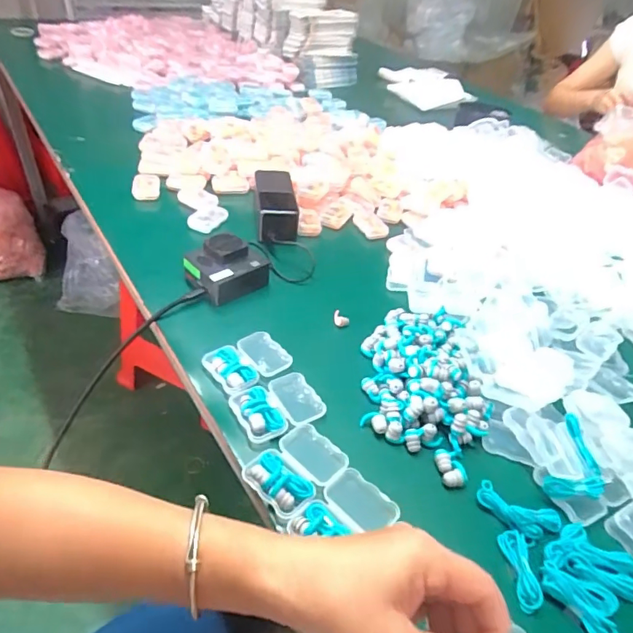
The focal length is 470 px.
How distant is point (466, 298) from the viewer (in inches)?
22.12

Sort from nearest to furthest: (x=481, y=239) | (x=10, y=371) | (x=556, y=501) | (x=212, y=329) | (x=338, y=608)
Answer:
(x=338, y=608) < (x=556, y=501) < (x=212, y=329) < (x=481, y=239) < (x=10, y=371)

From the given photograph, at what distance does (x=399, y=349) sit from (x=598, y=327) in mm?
278

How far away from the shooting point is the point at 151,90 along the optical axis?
3.486ft

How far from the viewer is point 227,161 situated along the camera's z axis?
2.471 ft

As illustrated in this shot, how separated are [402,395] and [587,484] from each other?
166mm

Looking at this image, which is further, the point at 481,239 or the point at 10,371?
the point at 10,371

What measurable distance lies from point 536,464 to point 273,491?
23.1cm

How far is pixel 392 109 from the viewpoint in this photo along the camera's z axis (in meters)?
1.14

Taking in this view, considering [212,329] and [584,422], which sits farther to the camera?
[212,329]

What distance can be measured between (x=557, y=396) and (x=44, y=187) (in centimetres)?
208.2

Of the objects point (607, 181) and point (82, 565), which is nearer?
point (82, 565)

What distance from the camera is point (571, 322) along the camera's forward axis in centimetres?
57.8

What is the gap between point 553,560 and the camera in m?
0.35

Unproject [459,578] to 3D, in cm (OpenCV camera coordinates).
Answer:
(7.3, 13.5, 24.3)

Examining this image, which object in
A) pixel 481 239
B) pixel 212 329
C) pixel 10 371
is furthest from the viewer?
pixel 10 371

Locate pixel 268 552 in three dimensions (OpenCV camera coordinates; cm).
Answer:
(-2.5, 12.4, 24.9)

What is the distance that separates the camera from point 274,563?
0.801 ft

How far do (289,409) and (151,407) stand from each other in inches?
39.07

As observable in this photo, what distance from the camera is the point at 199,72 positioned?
1146 millimetres

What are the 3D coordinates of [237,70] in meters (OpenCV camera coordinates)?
(-0.195, -0.606, 1.164)

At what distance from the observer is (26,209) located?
1.86m

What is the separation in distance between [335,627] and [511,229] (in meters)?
0.60
